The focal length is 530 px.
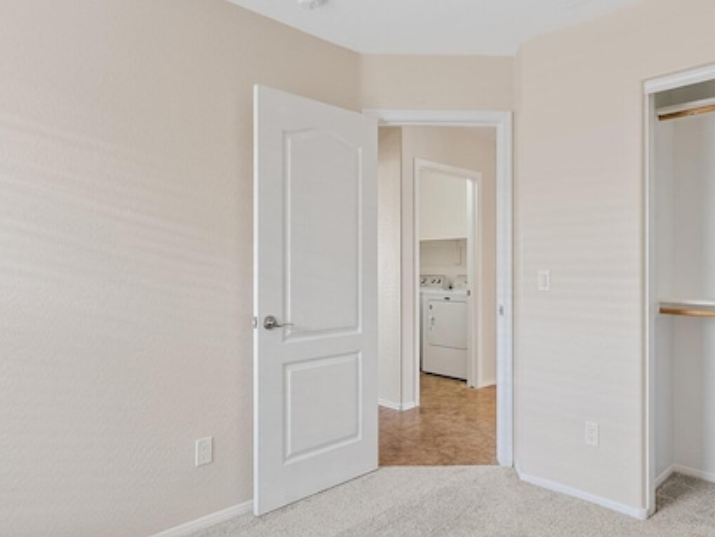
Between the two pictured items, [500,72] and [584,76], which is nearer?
[584,76]

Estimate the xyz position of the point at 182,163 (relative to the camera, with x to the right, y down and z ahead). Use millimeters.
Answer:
(-765, -471, 2516)

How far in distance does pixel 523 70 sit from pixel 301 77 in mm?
1221

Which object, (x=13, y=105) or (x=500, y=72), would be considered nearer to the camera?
(x=13, y=105)

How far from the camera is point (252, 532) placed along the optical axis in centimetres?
251

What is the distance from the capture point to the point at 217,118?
2.62 metres

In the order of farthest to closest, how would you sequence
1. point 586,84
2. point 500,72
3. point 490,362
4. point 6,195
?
point 490,362 > point 500,72 > point 586,84 > point 6,195

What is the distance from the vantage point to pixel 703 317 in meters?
2.74

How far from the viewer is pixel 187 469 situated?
2558 millimetres

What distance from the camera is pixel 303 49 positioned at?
293 cm

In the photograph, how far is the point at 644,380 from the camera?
237 centimetres

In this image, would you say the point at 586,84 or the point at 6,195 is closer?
the point at 6,195

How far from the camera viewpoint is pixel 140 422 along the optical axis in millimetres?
2410

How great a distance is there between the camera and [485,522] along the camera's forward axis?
2443 mm

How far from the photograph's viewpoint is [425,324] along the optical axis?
5685 mm

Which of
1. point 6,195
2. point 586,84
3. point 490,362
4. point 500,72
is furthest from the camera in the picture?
point 490,362

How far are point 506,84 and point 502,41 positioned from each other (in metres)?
0.26

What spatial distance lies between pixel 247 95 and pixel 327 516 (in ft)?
6.82

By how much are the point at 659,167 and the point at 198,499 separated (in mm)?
2900

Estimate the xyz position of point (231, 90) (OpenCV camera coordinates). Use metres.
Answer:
(-0.59, -0.86, 2.66)

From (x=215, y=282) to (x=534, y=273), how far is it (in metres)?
1.65

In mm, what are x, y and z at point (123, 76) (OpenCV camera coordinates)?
(-953, -800, 2362)

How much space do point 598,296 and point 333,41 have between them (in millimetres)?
2000
